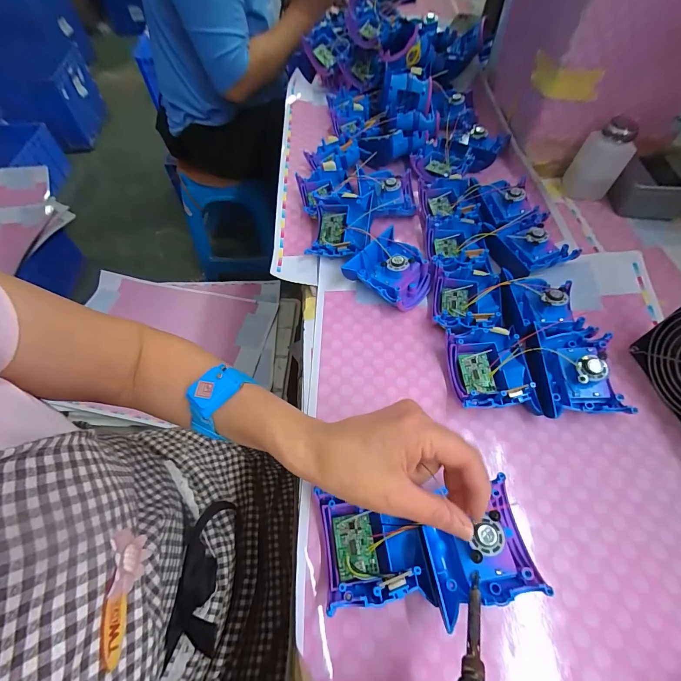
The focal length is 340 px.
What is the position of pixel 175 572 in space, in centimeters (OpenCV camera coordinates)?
(-15.3, 21.5, 31.7)

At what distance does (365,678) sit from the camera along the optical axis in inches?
9.48

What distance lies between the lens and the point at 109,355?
280mm

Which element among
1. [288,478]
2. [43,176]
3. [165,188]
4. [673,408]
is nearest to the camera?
[673,408]

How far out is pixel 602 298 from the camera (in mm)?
423

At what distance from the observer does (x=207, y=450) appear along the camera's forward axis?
17.84 inches

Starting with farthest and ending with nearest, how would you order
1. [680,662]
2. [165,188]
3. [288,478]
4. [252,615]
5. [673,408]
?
[165,188] > [288,478] > [252,615] > [673,408] > [680,662]

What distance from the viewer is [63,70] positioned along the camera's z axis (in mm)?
1600

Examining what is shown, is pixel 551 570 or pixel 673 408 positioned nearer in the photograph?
pixel 551 570

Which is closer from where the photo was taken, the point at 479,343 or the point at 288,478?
the point at 479,343

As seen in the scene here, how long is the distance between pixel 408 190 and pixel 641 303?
334 mm

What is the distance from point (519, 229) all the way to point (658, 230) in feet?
0.751

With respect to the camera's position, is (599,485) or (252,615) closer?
(599,485)

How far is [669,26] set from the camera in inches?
15.81

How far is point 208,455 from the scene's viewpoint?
1.467 feet

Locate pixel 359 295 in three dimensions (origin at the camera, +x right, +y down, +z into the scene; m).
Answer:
(0.024, -0.056, 0.424)

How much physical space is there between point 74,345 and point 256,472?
311mm

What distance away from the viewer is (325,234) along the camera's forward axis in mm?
454

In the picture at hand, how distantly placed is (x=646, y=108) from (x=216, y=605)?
827 mm

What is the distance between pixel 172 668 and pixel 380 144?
678 millimetres

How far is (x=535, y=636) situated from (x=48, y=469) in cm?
34.2

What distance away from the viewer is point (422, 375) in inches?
14.59

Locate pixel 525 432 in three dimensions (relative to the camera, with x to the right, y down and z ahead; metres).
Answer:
(0.181, 0.090, 0.335)
